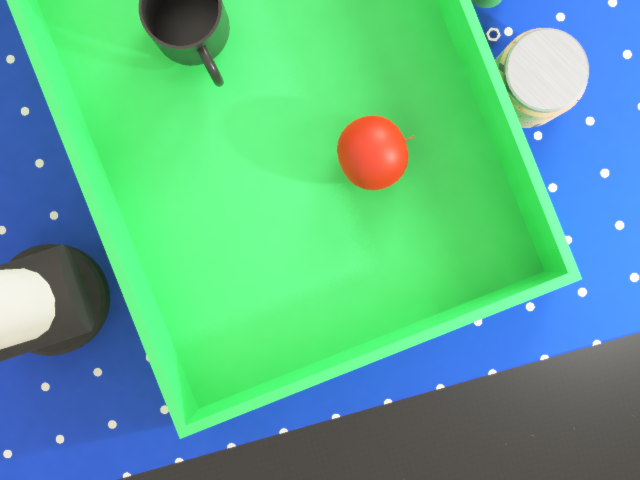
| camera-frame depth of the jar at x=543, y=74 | 1.1m |
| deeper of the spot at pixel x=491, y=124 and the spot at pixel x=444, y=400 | The spot at pixel x=444, y=400 |
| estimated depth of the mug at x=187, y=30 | 1.2m |
